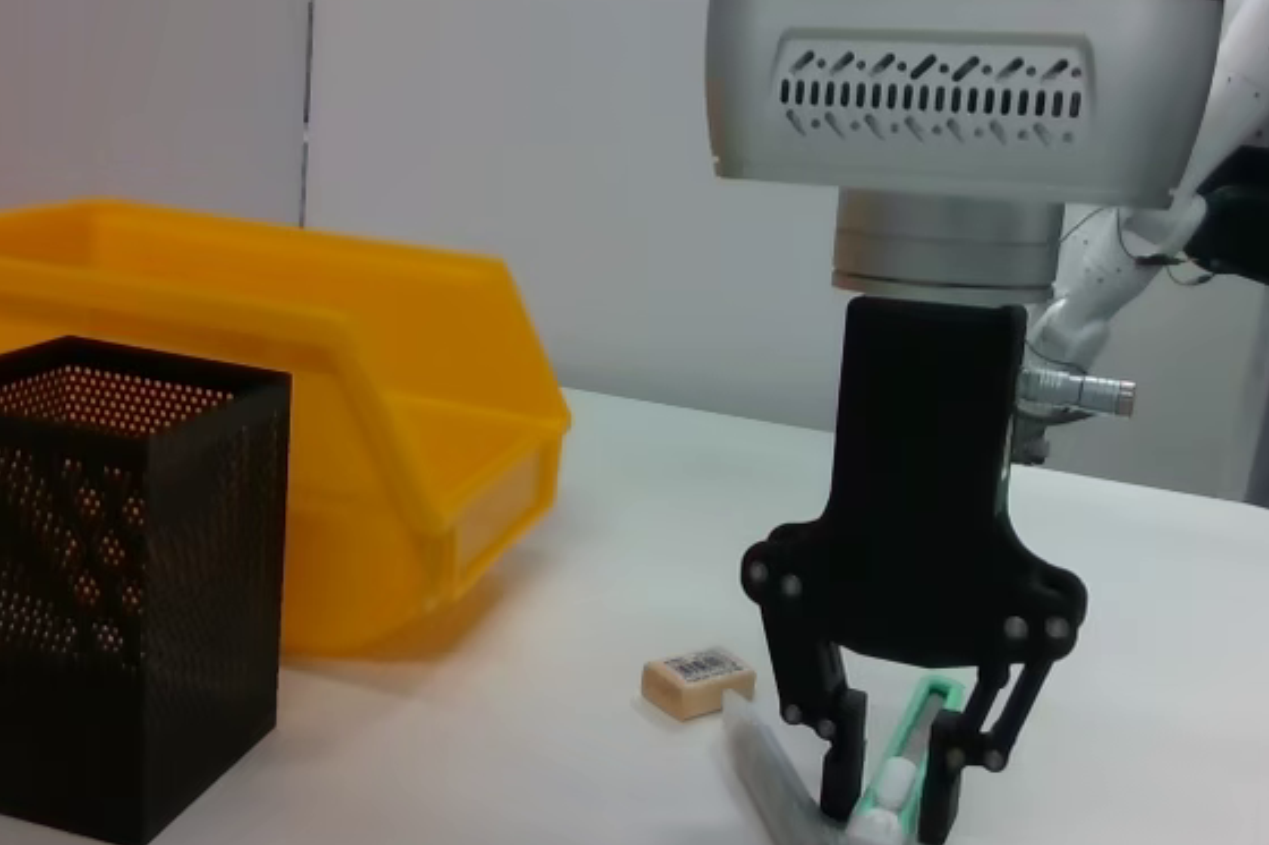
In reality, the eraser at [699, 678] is 2 centimeters wide.
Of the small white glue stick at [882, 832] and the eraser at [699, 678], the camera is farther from the eraser.
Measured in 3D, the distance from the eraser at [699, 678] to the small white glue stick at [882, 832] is 9 centimeters.
